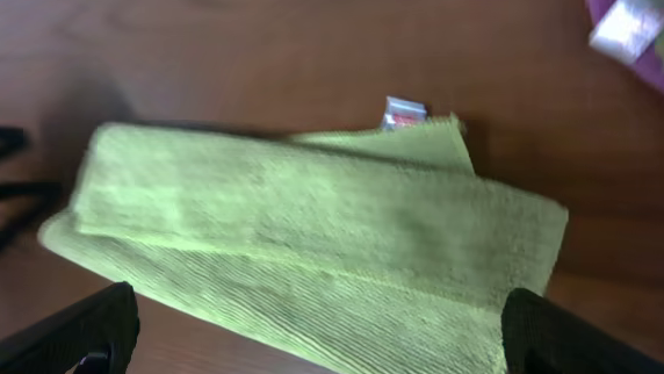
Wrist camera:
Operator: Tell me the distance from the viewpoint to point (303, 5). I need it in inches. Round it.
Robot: The camera is 11 in from point (303, 5).
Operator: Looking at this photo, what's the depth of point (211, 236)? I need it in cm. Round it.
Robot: I'd say 23 cm.
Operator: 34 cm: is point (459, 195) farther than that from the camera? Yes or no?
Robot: no
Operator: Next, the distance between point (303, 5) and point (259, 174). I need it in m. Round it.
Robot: Looks like 0.14 m.
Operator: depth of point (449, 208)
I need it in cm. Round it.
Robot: Point (449, 208) sits about 19 cm away.
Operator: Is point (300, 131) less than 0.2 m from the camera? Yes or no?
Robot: no
